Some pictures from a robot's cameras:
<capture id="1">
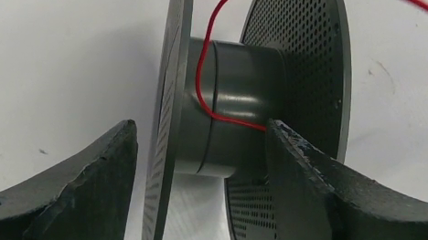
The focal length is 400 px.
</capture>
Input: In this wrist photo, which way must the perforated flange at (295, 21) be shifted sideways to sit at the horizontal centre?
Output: left
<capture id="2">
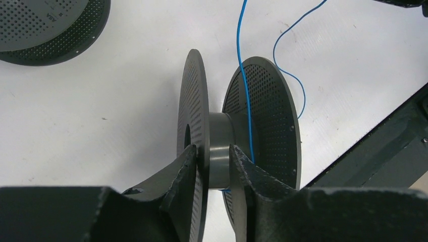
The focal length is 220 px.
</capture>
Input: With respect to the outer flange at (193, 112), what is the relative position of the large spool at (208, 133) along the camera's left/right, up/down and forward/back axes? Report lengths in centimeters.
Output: right 1.2, then down 1.4, then back 3.2
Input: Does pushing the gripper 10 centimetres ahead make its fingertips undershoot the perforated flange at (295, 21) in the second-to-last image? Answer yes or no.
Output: no
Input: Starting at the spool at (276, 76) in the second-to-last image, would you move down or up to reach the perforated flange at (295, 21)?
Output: up
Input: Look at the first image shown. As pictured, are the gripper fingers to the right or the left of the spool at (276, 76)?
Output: left
